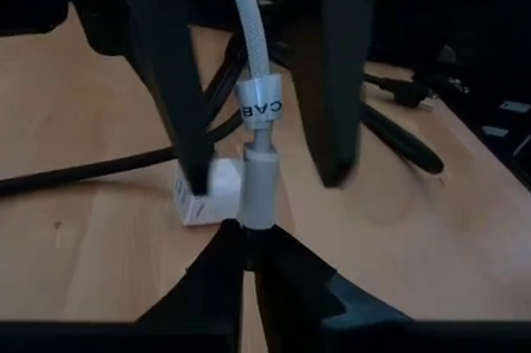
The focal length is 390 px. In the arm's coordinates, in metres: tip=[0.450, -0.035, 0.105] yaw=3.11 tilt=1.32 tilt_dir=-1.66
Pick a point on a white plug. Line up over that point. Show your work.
White plug: at (255, 220)
Spot straight below the gripper: (245, 238)
Offset right in the picture ≈ -0.001 m
Offset up in the picture ≈ -0.005 m, ignoring height (the point only appears above the landing spot because of the viewpoint)
Picture right, in the arm's axes = (cos(yaw), sin(yaw)) = (cos(3.11), sin(3.11)) = (-1.000, 0.032)
Picture up, in the arm's axes = (-sin(yaw), cos(yaw)) = (-0.032, -1.000)
Move = offset right × picture right + offset up × picture up = -0.001 × (-1.000, 0.032) + (-0.005) × (-0.032, -1.000) = (0.001, 0.005) m
New position = tip + move = (0.450, -0.035) + (0.001, 0.005) = (0.451, -0.030) m
Distance to move = √(0.001² + 0.005²) = 0.005 m
Lined up before moving (within 0.02 m)? 0.005 < 0.02, so yes
